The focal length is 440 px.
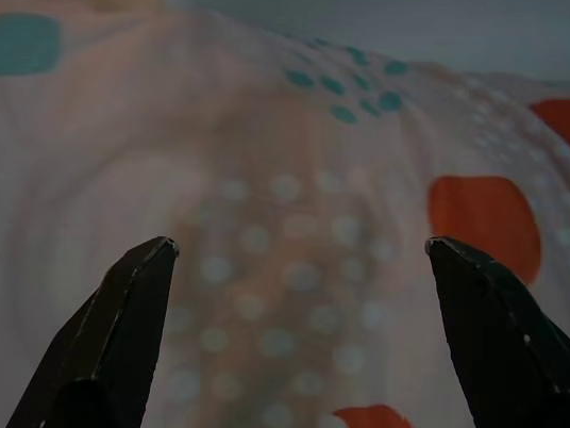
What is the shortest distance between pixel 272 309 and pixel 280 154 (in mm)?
81

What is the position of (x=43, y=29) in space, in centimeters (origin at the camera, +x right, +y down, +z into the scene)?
(-14.0, -10.7, 24.4)

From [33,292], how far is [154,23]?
0.17m

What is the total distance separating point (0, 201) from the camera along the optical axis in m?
0.21

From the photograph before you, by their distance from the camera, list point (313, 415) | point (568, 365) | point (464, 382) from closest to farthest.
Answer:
point (568, 365)
point (464, 382)
point (313, 415)

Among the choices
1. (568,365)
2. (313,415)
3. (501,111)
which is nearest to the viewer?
(568,365)

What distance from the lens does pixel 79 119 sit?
224 mm

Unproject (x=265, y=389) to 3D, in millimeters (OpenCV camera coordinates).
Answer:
(-9, 78, 194)

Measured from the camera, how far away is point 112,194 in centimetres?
21.3

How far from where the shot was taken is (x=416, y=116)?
26.4cm

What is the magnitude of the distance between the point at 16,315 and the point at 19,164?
7.6 cm

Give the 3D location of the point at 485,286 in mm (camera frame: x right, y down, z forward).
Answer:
(39, 14, 87)

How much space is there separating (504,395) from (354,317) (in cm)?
13.1

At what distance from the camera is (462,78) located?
0.30m

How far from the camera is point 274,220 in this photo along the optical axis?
217 mm

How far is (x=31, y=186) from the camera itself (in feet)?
0.70

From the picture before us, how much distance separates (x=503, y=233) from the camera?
9.10 inches

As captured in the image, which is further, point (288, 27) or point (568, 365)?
point (288, 27)

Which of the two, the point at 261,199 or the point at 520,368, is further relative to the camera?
the point at 261,199

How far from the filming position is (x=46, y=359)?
7.0 cm

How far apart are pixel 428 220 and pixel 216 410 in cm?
13.9

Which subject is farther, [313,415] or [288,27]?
[288,27]

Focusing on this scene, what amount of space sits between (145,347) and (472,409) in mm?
68
